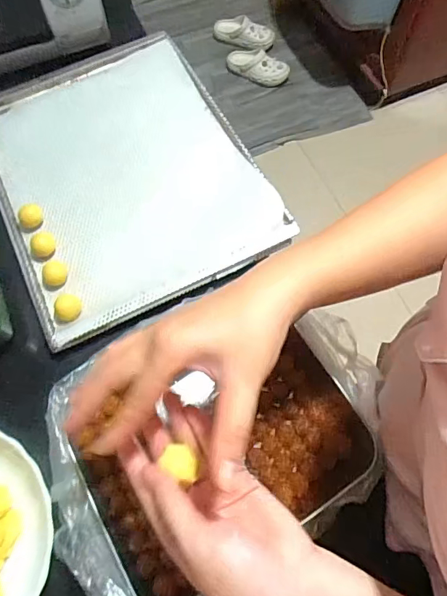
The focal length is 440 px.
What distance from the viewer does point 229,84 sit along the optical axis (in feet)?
5.620

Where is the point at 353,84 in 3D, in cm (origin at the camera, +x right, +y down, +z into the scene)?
(49.2, -81.0, 165.0)

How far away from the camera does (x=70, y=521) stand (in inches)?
15.54

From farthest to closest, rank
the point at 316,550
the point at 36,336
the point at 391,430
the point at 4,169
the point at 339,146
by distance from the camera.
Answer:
the point at 339,146 > the point at 4,169 > the point at 36,336 > the point at 391,430 > the point at 316,550

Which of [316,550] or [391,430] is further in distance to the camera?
[391,430]

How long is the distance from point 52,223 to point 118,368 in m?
0.323

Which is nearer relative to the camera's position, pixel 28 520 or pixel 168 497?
pixel 168 497

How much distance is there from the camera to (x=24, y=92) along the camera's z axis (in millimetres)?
617

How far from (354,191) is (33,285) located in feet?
4.876

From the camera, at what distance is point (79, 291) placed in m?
0.513

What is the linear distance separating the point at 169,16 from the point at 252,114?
75.3 cm

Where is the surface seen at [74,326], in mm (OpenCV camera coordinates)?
(-164, 30, 485)

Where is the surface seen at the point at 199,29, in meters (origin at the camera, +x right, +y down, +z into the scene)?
(-0.109, -1.216, 1.922)

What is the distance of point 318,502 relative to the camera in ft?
1.447

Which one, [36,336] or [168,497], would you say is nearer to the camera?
[168,497]

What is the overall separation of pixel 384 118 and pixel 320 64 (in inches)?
13.22

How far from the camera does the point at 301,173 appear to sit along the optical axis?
1672 millimetres

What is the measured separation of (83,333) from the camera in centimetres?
48.5

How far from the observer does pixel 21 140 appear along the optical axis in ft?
1.959

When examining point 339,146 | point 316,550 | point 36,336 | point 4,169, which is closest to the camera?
point 316,550

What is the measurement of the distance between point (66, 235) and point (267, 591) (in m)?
0.430

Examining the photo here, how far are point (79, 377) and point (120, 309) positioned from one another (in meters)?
0.085

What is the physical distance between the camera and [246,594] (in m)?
0.262
